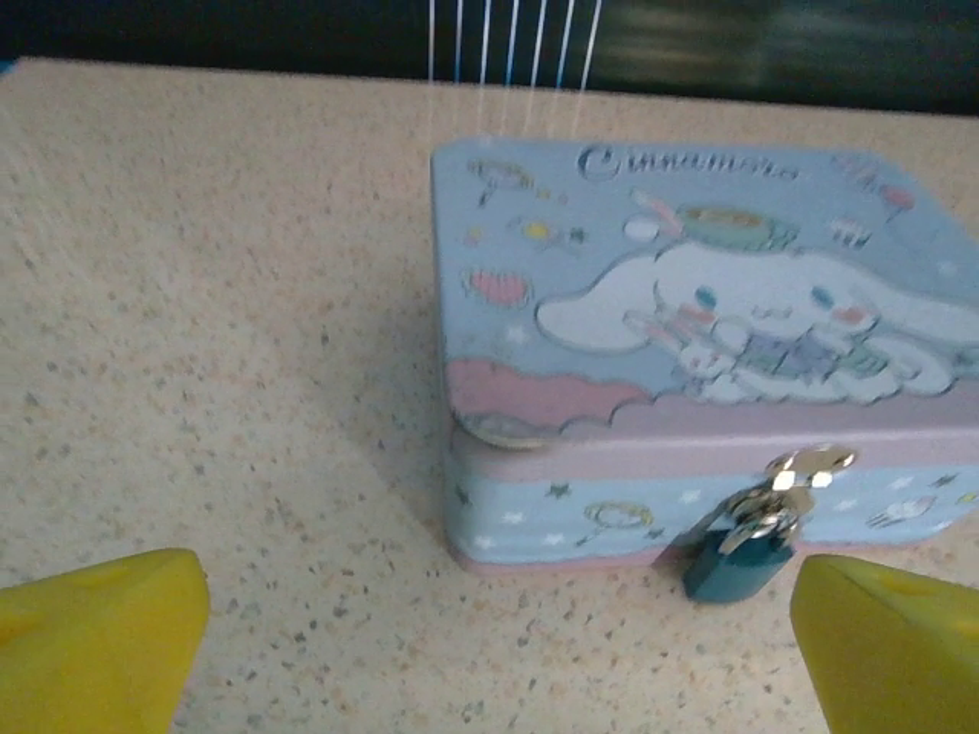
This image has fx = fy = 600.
### Which horizontal side of the padlock at <735, 561> does the robot's hand occupy in the photo?
Left.

### Is the gap between the gripper fingertips and the tin box at <673, 306> larger than 61 mm, measured in a straight line? (yes/no)
Yes.

### Are the fingers to the left of the clasp at <803, 467>? (yes/no)
Yes.

### In the image, does the tin box at <673, 306> appear up or down from the clasp at <803, 467>?
Up.

### On the screen, which way vertically is the padlock at <735, 561> from the tin box at <673, 306>? Up or down?
Down.

